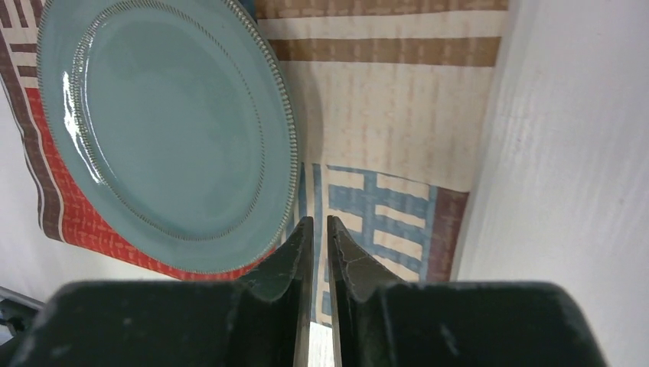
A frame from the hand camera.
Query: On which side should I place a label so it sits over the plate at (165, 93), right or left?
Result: Left.
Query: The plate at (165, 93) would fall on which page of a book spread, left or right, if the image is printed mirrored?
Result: Right.
